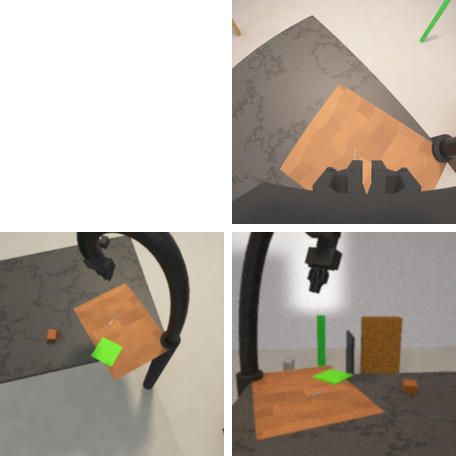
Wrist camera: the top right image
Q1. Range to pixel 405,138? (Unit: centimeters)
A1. 42.7 cm

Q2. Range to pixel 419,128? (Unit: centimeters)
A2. 43.5 cm

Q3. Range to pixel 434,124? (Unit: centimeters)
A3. 138.4 cm

